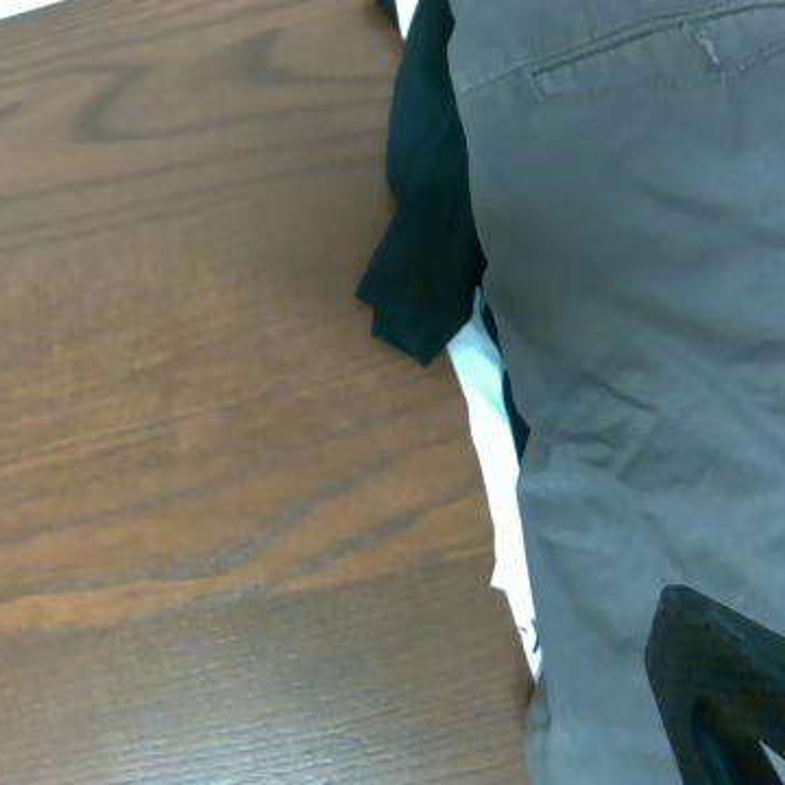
The side offset from the fingertips to the grey garment located at <733, 151> works out to 6 in right.
The remaining forward travel before the fingers are even with the grey garment located at <733, 151> is 8 in.
